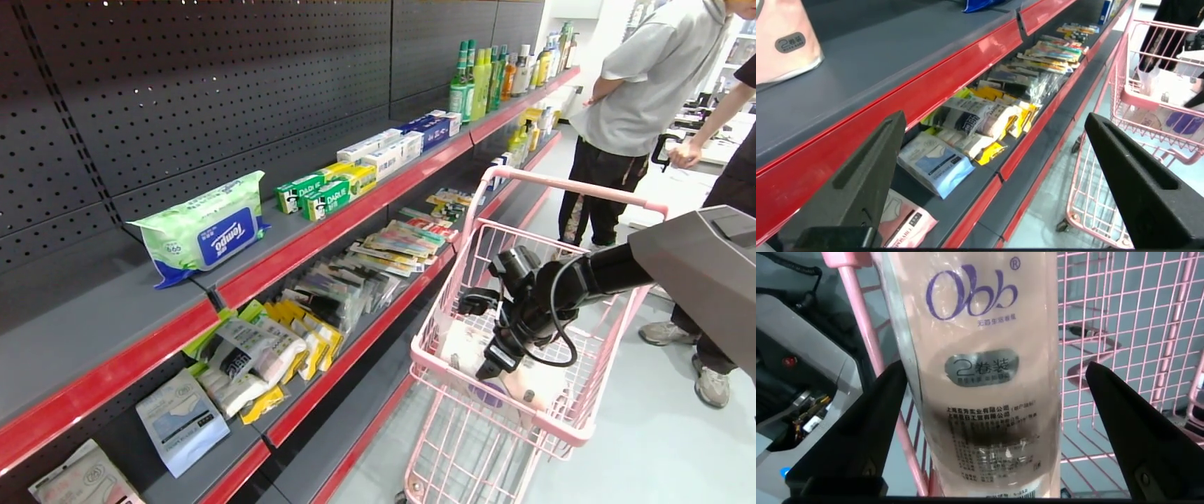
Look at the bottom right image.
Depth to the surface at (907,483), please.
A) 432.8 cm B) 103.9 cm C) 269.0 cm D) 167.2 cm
B) 103.9 cm
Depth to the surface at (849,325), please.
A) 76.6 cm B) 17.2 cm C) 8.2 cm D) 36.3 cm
A) 76.6 cm
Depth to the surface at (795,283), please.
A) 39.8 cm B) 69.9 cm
B) 69.9 cm
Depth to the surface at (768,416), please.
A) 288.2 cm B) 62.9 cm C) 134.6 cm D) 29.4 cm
B) 62.9 cm
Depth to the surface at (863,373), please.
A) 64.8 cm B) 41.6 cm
A) 64.8 cm
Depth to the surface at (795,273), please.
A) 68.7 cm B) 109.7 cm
A) 68.7 cm
